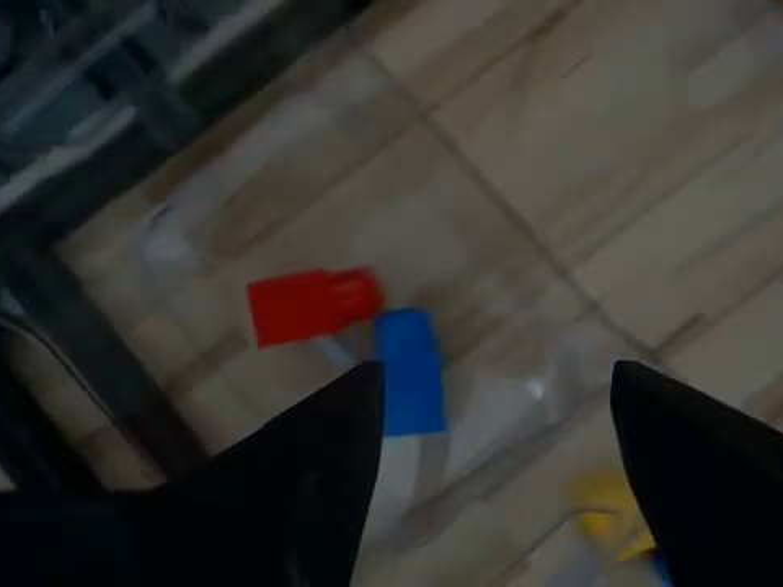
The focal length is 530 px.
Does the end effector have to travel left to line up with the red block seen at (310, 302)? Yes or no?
yes

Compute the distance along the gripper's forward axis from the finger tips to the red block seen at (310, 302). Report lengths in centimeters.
That'd be 13.5 centimeters.

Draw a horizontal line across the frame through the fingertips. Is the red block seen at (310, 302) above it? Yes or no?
Yes.

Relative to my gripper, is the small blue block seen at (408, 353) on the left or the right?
Should be left.

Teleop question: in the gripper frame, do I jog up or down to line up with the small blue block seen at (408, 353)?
You'd move down.

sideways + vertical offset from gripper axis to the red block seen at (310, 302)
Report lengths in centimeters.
The gripper should go 7.9 centimeters left and 3.1 centimeters down.

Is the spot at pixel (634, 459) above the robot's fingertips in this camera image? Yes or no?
No.

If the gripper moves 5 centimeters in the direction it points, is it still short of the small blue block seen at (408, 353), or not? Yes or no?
yes

